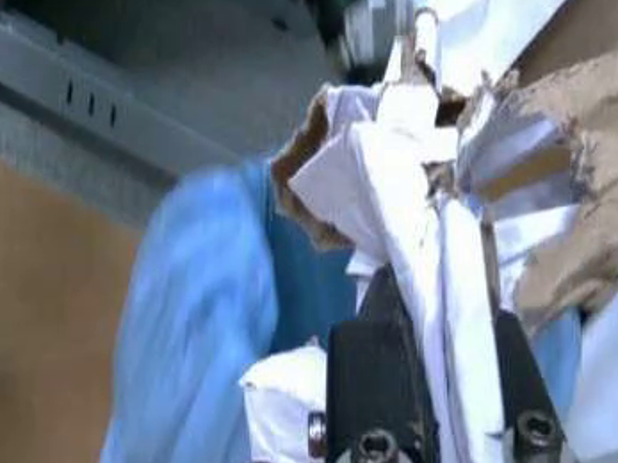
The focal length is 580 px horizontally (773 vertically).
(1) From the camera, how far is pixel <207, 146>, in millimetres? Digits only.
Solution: 833
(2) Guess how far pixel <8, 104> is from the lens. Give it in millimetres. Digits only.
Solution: 851
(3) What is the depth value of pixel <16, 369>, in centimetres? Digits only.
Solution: 60.5
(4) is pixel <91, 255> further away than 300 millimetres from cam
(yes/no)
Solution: yes
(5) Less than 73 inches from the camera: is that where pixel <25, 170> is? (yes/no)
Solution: yes
